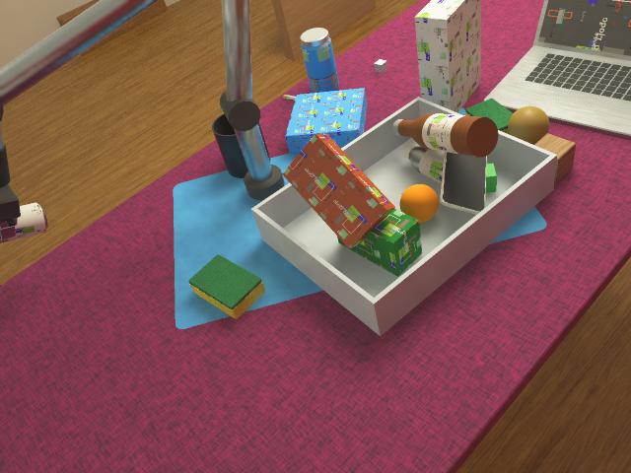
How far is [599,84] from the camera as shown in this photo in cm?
114.2

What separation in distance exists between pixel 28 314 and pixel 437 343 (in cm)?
69.5

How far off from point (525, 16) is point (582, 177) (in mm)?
602

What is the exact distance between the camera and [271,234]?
0.973 metres

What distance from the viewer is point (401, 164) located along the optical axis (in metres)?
1.103

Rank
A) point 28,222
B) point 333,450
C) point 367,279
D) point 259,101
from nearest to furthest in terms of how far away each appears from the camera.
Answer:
point 333,450, point 367,279, point 28,222, point 259,101

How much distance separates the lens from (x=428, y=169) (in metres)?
1.026

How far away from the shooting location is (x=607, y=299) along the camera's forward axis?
1.671 m

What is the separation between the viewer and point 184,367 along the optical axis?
2.865 feet

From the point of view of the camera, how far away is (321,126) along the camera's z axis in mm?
1167

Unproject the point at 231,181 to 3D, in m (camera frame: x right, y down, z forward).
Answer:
(-0.168, -0.109, 1.172)

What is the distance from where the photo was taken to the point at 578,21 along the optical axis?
1.220 metres

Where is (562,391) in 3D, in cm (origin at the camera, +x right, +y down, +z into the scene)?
(63.2, 39.7, 150.5)

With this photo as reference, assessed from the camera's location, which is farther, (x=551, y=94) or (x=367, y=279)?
(x=551, y=94)

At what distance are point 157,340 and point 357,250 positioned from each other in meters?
0.347

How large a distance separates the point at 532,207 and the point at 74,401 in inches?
30.50

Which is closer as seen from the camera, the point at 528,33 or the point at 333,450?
the point at 333,450
